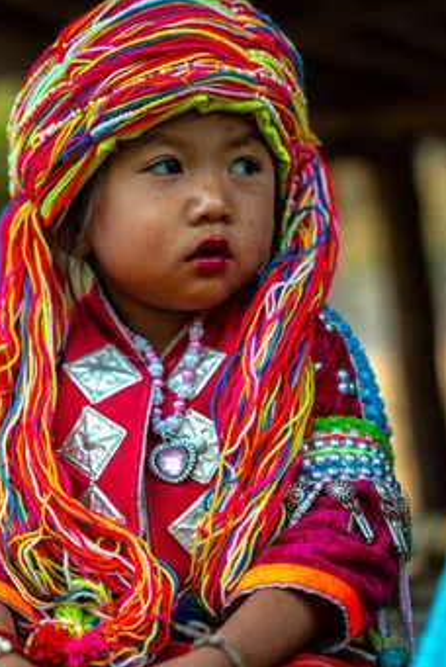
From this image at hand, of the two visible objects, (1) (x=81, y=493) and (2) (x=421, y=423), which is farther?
(2) (x=421, y=423)

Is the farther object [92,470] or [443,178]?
[443,178]

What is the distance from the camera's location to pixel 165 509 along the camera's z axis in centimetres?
179

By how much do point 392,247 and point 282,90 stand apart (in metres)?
5.28

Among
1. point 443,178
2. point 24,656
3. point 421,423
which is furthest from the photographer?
point 443,178

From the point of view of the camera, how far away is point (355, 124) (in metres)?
6.65

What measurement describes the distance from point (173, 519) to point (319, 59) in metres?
4.60

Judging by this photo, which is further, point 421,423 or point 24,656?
point 421,423

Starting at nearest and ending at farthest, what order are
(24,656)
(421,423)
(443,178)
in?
(24,656) → (421,423) → (443,178)

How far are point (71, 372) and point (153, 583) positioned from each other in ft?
1.13

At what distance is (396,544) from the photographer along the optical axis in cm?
177

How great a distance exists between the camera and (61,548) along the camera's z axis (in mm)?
1761

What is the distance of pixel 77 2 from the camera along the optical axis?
5.22m

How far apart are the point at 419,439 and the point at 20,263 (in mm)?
5406

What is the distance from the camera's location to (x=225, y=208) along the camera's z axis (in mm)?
1772

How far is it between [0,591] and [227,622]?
0.31 meters

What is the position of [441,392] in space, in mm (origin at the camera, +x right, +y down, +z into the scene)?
(1111, 301, 7135)

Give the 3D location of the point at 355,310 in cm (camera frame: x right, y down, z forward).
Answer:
(154, -27, 1634)

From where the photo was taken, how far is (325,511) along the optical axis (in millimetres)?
1719

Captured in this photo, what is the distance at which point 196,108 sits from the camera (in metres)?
1.80

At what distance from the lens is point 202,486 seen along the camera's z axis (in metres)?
1.80

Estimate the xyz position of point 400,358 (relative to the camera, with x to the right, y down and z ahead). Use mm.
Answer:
(910, 132, 7207)

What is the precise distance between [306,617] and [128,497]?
0.29 meters
